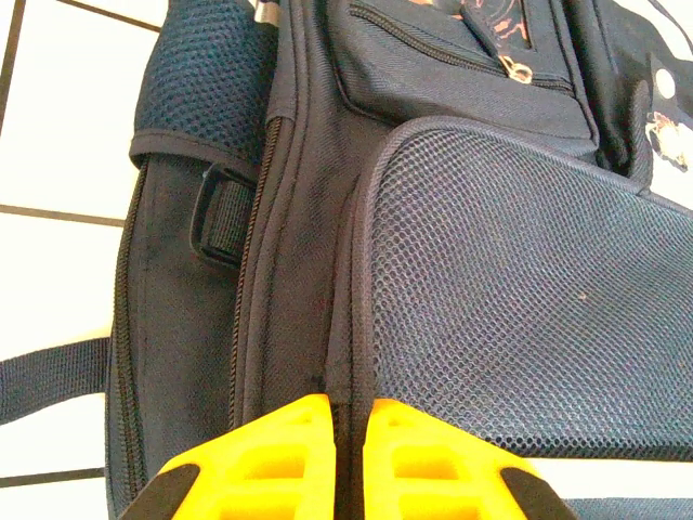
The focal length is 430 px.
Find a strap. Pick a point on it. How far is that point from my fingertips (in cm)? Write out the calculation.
Where the fingertips would meet: at (350, 418), depth ≈ 9.4 cm
Strap: at (39, 379), depth ≈ 15.8 cm
Forward = object depth - fingertip depth = 15.8 - 9.4 = 6.4 cm
Right of the fingertips ≈ -11.5 cm
Down from the fingertips ≈ 0.9 cm
Total distance = sqrt(forward^2 + right^2 + down^2) = sqrt(6.4^2 + (-11.5)^2 + 0.9^2) = 13.2 cm
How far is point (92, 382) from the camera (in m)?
0.17
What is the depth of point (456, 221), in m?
0.13
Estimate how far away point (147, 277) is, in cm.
15.1
